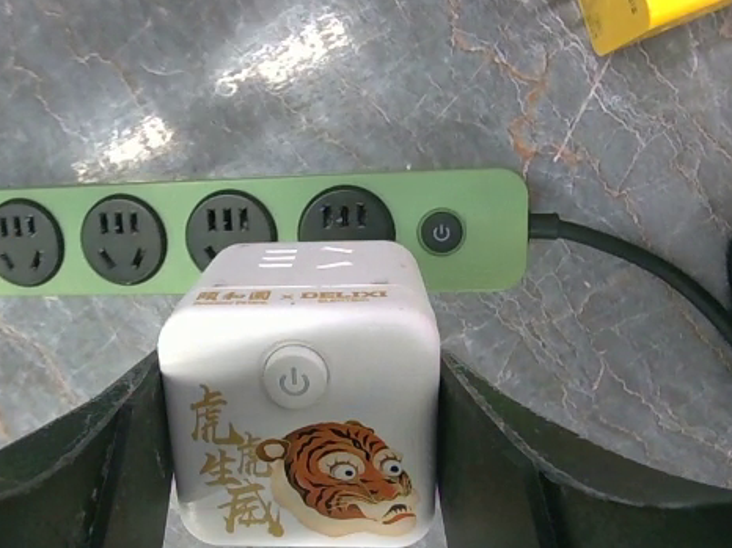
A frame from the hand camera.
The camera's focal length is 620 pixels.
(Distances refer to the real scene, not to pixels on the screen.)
Input: dist pixel (418,426) to pixel (29,360)?
Output: Approximately 23.8 cm
Input: dist pixel (237,264) to pixel (289,189)?
Output: Approximately 8.7 cm
Input: dist pixel (407,484) to pixel (570,416)?
Output: Approximately 16.6 cm
Input: Tell me the distance from the viewpoint to pixel (351,291).
Output: Approximately 12.6 cm
Input: Pixel (29,360) is how far from the camera?
Output: Approximately 28.5 cm
Input: pixel (418,426) vs pixel (237,264), which is further away
Output: Pixel (237,264)
Input: Is pixel (289,189) nearer the camera than pixel (570,416), or is it the reverse?
Output: Pixel (289,189)
